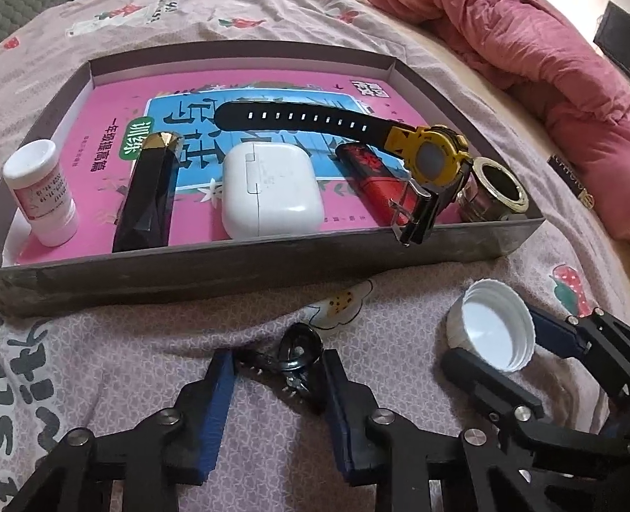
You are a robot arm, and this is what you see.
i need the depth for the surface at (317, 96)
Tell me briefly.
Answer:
It's roughly 23.2 cm from the lens.
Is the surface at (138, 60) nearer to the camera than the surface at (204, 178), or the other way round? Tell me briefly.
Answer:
Closer: the surface at (204, 178)
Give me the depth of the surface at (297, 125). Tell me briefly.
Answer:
Depth: 16.4 cm.
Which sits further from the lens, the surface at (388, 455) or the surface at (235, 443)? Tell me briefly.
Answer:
The surface at (235, 443), by depth.
